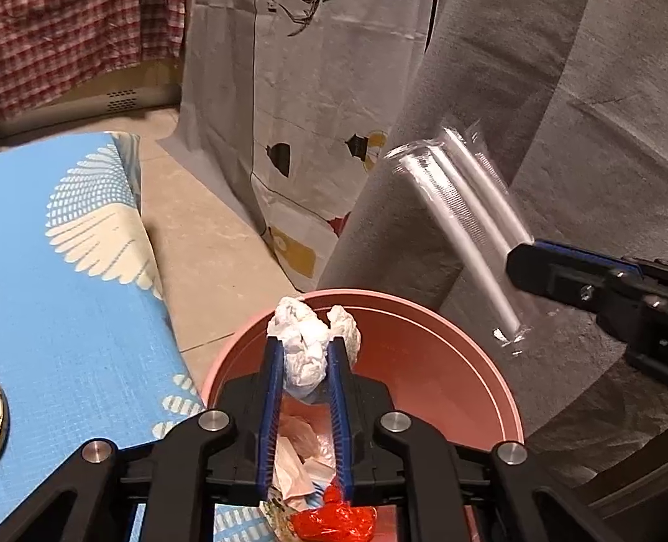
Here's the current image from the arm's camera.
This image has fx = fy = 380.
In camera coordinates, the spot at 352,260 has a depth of 43.2 cm.
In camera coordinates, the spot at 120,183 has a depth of 32.1 cm.
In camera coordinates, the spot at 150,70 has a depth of 99.3 cm.
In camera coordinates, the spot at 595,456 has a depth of 29.7 cm.
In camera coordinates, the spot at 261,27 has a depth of 49.2 cm.
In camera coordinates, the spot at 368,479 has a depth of 6.7 cm.
